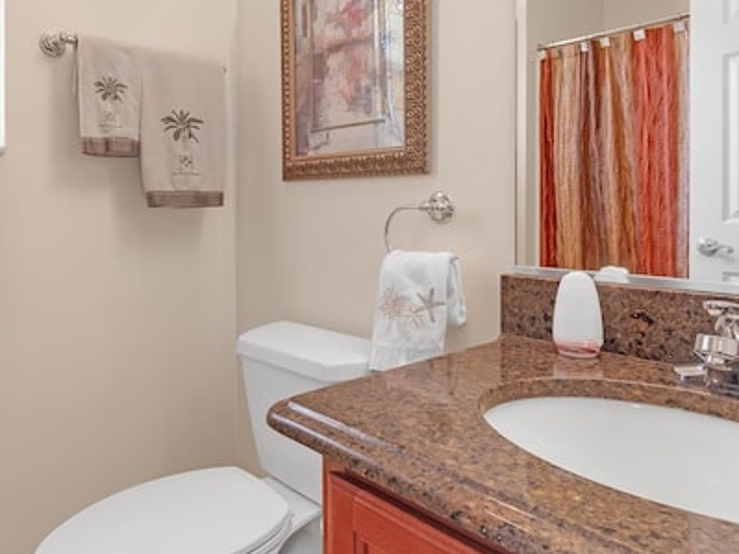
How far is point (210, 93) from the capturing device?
1.65 m

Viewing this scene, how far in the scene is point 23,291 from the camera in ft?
4.68

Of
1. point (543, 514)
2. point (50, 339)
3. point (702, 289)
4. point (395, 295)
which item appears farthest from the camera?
point (50, 339)

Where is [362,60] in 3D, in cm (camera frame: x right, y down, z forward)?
(-2, -53, 145)

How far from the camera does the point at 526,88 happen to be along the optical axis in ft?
3.83

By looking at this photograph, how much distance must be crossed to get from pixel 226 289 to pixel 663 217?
1.27 meters

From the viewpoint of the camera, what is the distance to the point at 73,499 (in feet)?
5.13

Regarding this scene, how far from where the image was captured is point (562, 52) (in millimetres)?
1122

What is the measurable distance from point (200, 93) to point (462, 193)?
826 mm

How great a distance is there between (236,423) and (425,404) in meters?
1.30

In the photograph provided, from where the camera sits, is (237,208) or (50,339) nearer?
(50,339)

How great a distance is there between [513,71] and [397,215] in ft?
1.33

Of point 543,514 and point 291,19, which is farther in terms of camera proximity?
point 291,19

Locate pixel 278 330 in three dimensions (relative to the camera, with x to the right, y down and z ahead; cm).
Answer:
(-24, 14, 153)

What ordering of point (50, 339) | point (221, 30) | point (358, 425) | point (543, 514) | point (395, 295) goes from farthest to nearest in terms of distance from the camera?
point (221, 30) → point (50, 339) → point (395, 295) → point (358, 425) → point (543, 514)

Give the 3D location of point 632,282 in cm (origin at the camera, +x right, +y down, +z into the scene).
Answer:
(44, 1, 106)

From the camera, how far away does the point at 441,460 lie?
592 millimetres

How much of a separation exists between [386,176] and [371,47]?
0.32m

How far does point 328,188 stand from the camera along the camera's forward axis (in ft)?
5.12

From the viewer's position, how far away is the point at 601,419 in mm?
866

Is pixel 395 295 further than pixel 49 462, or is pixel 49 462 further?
pixel 49 462

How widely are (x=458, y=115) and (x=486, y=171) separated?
0.14m

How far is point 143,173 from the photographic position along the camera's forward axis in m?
1.52
